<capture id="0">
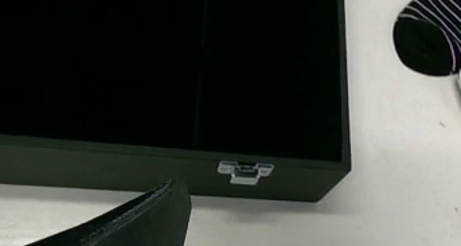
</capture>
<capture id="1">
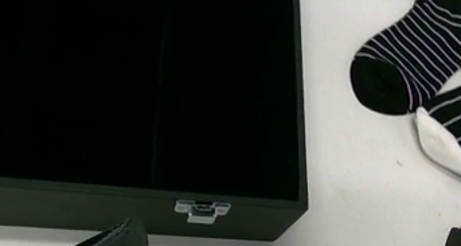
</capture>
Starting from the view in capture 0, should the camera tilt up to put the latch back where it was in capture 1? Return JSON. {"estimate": "yes"}
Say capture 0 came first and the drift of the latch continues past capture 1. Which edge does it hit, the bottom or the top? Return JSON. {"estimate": "the bottom"}
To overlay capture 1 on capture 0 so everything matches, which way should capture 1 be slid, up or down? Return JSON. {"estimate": "up"}
